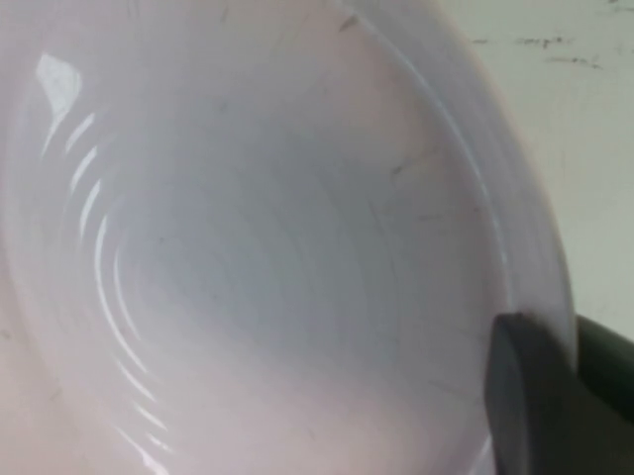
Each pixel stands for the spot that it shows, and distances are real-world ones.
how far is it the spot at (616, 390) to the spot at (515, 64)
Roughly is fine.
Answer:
Looks like 7 inches.
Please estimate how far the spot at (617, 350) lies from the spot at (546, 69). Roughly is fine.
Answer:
Looks like 6 inches.
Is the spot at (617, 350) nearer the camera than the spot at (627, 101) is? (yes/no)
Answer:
yes
